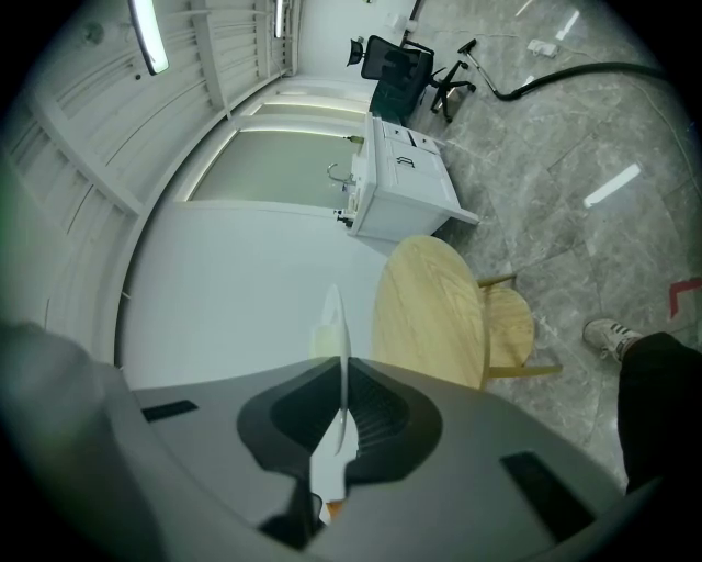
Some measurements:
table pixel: [428, 313]
